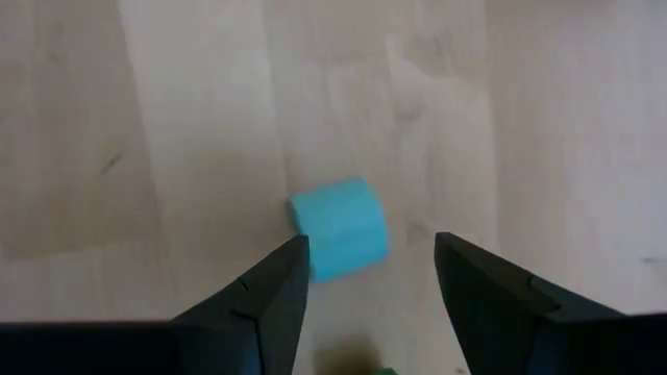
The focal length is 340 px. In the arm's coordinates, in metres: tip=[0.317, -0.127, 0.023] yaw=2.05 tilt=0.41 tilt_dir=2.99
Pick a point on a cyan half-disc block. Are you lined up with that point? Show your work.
Cyan half-disc block: at (337, 209)
Where the gripper would land: (354, 240)
Gap right in the image ≈ -0.006 m
Gap up in the image ≈ 0.011 m
Image right, in the arm's axes = (cos(yaw), sin(yaw)) = (cos(2.05), sin(2.05)) = (-0.461, 0.887)
Image up, in the arm's axes = (-sin(yaw), cos(yaw)) = (-0.887, -0.461)
Move = gap right × image right + gap up × image up = -0.006 × (-0.461, 0.887) + 0.011 × (-0.887, -0.461) = (-0.007, -0.010) m
New position = tip + move = (0.317, -0.127) + (-0.007, -0.010) = (0.310, -0.137) m
Length of the move = √((-0.007)² + (-0.010)²) = 0.012 m
Lined up (within 0.02 m)? 0.012 < 0.02, so yes
